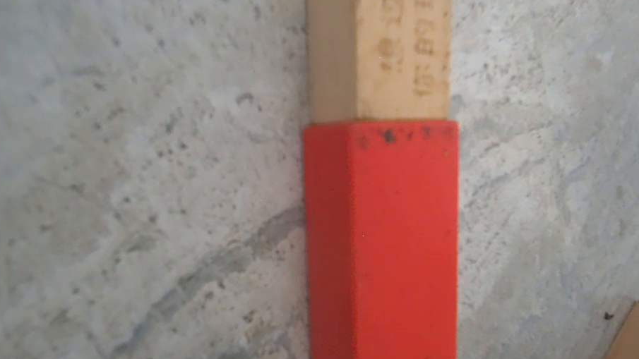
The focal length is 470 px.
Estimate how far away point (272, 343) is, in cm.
9.1
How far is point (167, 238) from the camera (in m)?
0.077
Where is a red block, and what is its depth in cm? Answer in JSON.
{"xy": [378, 166], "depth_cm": 8.1}
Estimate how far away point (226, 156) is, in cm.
8.2
